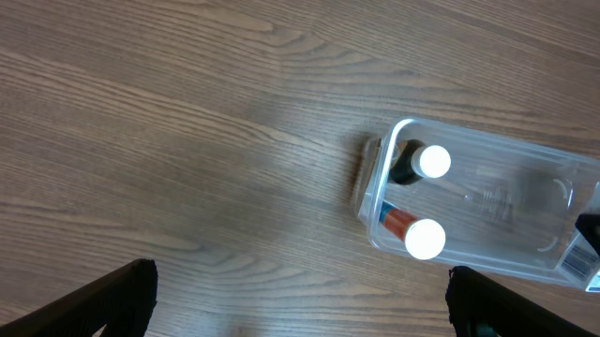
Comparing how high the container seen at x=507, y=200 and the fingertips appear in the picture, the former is higher.
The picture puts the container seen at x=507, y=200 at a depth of 40cm.
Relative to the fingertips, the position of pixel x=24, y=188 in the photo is higher.
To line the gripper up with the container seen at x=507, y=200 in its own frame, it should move 28cm right and 14cm down.
